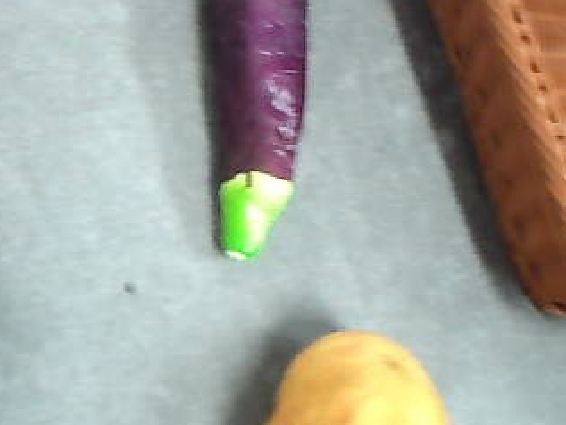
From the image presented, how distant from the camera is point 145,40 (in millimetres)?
322

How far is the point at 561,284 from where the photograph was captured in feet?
1.161

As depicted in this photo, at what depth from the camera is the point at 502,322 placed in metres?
0.373

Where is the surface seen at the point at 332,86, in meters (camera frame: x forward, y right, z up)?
(0.368, 0.022, 0.056)

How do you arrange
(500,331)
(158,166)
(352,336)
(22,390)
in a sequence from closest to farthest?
1. (22,390)
2. (352,336)
3. (158,166)
4. (500,331)

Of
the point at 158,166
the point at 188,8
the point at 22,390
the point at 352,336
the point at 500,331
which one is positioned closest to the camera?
the point at 22,390

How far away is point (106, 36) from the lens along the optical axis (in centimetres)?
31.3

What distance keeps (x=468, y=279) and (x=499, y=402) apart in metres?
0.058

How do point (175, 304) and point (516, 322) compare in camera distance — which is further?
point (516, 322)

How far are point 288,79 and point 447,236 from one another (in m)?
0.117

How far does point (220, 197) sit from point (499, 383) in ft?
0.511

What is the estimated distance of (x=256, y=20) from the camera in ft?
1.013

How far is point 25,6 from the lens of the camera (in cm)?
29.9

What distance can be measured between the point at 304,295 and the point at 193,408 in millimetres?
68

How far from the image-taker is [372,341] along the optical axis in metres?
0.273

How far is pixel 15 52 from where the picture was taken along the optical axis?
290 millimetres

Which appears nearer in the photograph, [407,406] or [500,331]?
[407,406]

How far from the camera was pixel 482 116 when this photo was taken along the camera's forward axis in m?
0.393

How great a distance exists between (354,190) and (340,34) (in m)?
0.078

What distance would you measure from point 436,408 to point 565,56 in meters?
0.282

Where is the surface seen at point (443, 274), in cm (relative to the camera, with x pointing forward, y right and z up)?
(36.3, 7.3, -2.8)

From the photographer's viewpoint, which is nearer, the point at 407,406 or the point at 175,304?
the point at 407,406

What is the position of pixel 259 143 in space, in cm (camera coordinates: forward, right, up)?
(29.7, -0.8, 2.5)
